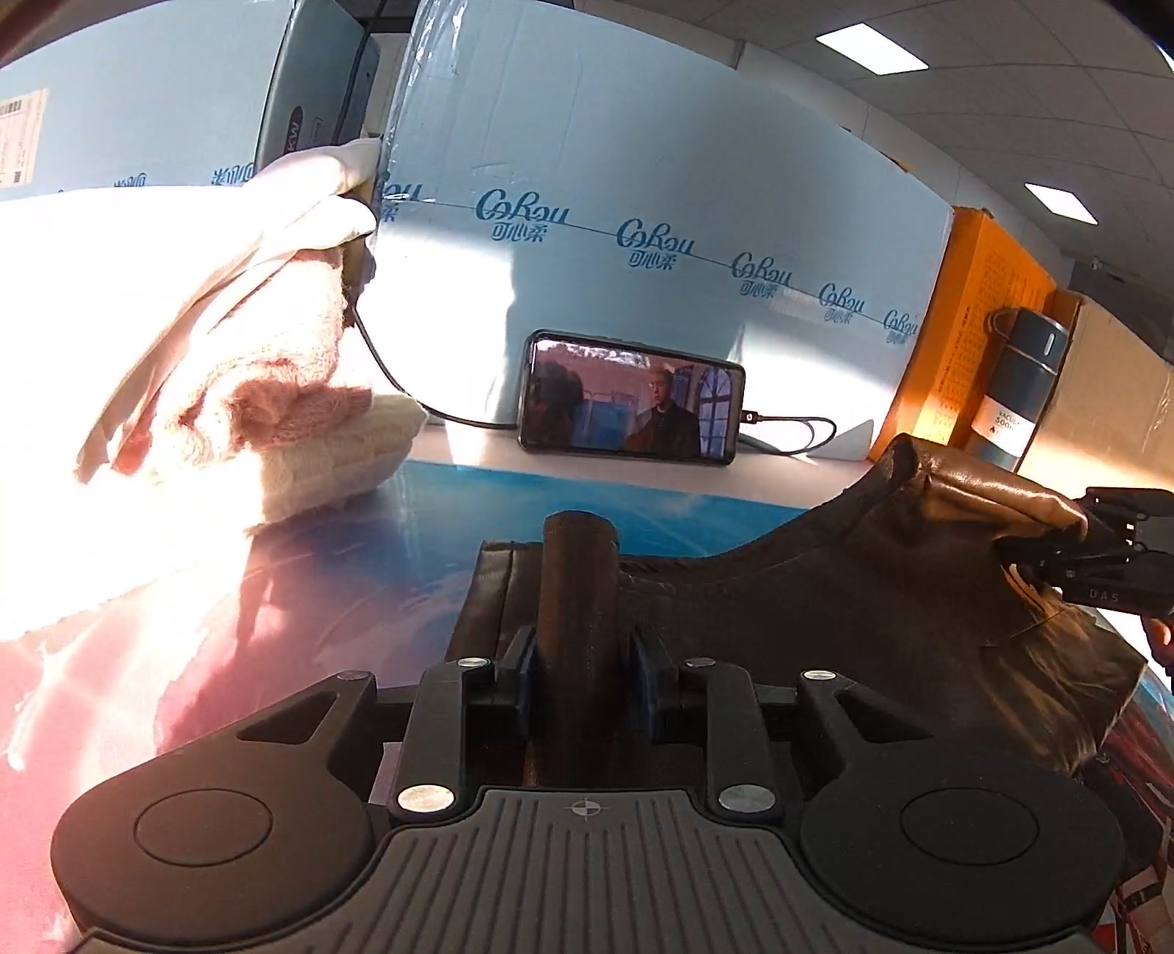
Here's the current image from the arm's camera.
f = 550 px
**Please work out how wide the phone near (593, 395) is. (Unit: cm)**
Around 7.4 cm.

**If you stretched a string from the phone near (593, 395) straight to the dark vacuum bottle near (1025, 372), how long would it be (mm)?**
Around 433 mm.

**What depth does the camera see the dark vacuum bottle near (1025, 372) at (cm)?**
Around 39.9 cm.

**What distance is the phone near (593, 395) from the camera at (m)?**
Around 0.342 m.

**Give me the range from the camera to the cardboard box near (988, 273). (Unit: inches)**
Around 15.5 in.

